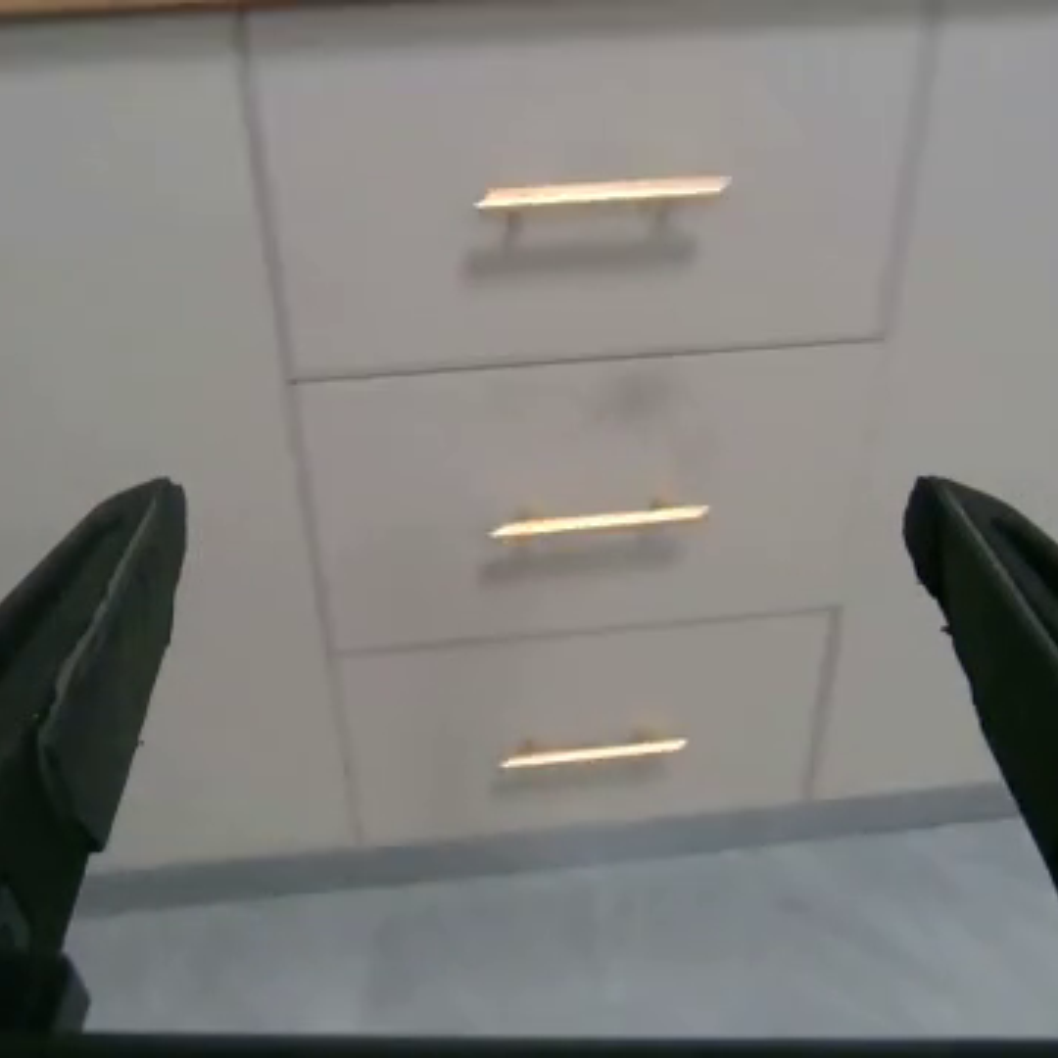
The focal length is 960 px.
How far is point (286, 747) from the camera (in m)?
0.823
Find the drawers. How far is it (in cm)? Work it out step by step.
Pixel: (592, 468)
Opposite edges: (318, 517), (860, 473)
Size in the image = √((860 - 318)² + (517 - 473)²) = 544 px
True size ≈ 40.9 cm
Distance from the camera = focal length · true size / size in the image = 960 · 40.9 / 544 = 72.2 cm
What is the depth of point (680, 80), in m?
0.571
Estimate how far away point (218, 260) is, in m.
0.602
